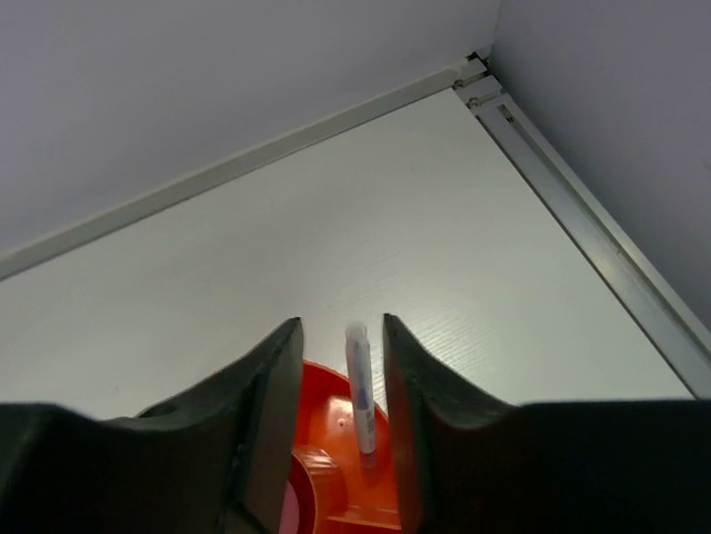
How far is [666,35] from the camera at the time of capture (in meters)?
0.289

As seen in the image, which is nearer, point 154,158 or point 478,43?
point 154,158

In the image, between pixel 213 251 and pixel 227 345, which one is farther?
pixel 213 251

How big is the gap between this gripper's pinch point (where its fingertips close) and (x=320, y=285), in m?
0.219

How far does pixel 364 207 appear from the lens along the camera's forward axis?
0.396m

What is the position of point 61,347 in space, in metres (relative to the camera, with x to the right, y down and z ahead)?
(-0.248, 0.065, 0.365)

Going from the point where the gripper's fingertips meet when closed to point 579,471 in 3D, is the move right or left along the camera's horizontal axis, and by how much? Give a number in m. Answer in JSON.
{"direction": "right", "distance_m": 0.021}

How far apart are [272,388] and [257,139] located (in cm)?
40.0

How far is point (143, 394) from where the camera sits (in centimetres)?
34.0

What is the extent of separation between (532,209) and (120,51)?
0.352 m

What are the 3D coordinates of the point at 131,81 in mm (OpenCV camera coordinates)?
(-182, -151, 350)

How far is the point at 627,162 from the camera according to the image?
1.192 feet

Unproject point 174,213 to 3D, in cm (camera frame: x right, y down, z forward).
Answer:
(-17.4, -5.4, 41.6)

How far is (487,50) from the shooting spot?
481 millimetres

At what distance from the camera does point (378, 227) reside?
386 mm

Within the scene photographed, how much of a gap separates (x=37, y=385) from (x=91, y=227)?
0.511 feet

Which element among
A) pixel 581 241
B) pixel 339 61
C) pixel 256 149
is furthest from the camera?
pixel 256 149

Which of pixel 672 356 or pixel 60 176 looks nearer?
pixel 672 356

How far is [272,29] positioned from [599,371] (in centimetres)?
37.1

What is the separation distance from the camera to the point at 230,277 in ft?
1.241

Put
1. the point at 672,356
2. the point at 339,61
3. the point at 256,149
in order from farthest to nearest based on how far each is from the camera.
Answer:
the point at 256,149 > the point at 339,61 > the point at 672,356

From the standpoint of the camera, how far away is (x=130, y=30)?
31.9cm

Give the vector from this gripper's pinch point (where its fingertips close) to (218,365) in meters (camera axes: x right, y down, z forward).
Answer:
(-0.104, 0.055, 0.196)

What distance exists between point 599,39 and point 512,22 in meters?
0.114

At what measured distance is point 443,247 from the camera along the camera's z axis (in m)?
0.370

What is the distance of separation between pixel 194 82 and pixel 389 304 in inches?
9.86

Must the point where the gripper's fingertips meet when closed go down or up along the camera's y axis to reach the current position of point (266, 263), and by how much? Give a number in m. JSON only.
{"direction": "up", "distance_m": 0.026}
